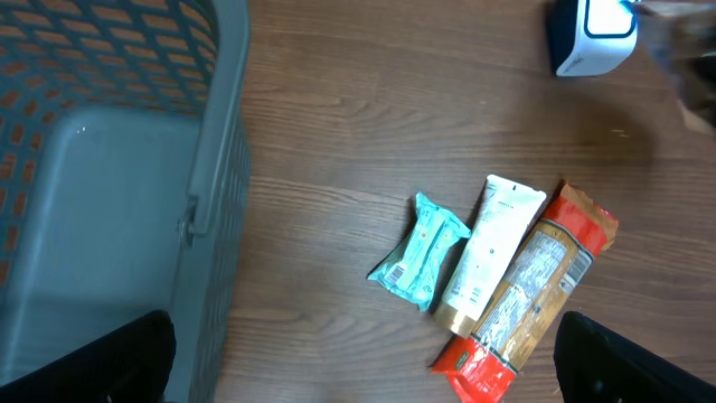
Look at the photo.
- Work out whether the point at (234, 204) or the point at (262, 184) is the more distant one.
- I'd go with the point at (262, 184).
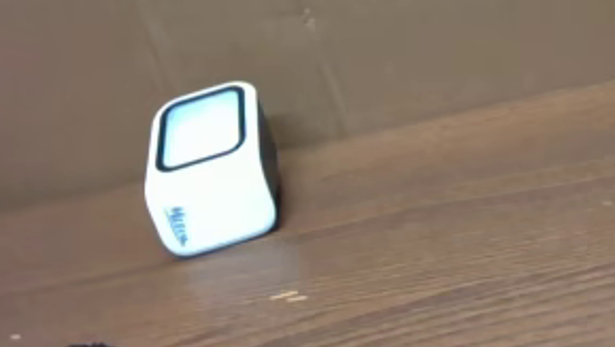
- Work out whether the point at (52, 81) or the point at (435, 154) is the more distant one.
- I'd go with the point at (52, 81).
